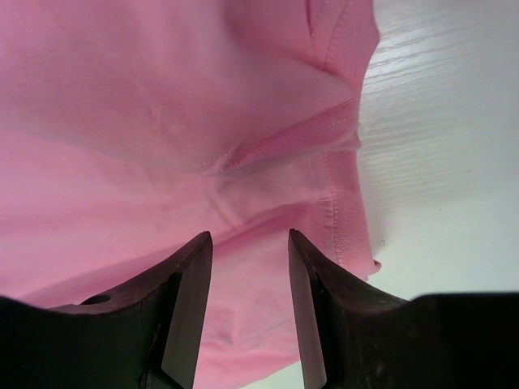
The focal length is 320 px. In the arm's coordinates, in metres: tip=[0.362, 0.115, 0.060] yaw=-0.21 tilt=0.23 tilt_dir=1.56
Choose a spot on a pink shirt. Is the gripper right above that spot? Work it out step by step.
Pink shirt: pixel (162, 97)
Going straight down, the gripper lands at: (253, 200)
Error right in the image ≈ -0.036 m
Error up in the image ≈ 0.059 m
Image right, in the arm's axes = (cos(yaw), sin(yaw)) = (cos(-0.21), sin(-0.21)) = (0.978, -0.208)
Image up, in the arm's axes = (-sin(yaw), cos(yaw)) = (0.208, 0.978)
Move = error right * image right + error up * image up = -0.036 * (0.978, -0.208) + 0.059 * (0.208, 0.978) = (-0.023, 0.065) m
Goal = tip + move = (0.362, 0.115) + (-0.023, 0.065) = (0.339, 0.180) m
Distance to move = sqrt((-0.023)^2 + 0.065^2) = 0.069 m
Lined up (within 0.02 m)? 0.069 >= 0.02, so no
